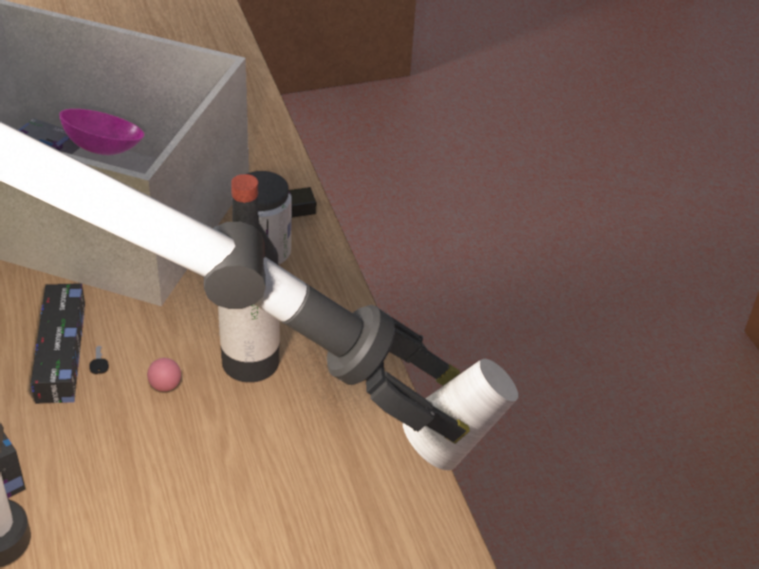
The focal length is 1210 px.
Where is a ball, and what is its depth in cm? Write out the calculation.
Location: (164, 374)
Opposite edges: (164, 357), (164, 391)
Apparent size = 391 − 357 = 34 px
Physical size ≈ 4.2 cm
Depth = focal length × physical size / apparent size = 1210 × 4.2 / 34 = 149.5 cm
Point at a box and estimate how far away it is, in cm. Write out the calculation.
Location: (58, 343)
Opposite edges: (37, 341), (79, 346)
Apparent size = √((79 − 37)² + (346 − 341)²) = 42 px
Physical size ≈ 5.4 cm
Depth = focal length × physical size / apparent size = 1210 × 5.4 / 42 = 155.6 cm
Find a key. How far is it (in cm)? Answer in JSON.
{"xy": [99, 363], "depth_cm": 157.7}
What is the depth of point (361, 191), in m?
3.205
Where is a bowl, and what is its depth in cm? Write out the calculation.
Location: (100, 127)
Opposite edges: (61, 123), (138, 142)
Apparent size = √((138 − 61)² + (142 − 123)²) = 79 px
Physical size ≈ 10.7 cm
Depth = focal length × physical size / apparent size = 1210 × 10.7 / 79 = 163.9 cm
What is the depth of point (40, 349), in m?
1.541
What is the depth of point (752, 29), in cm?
389.4
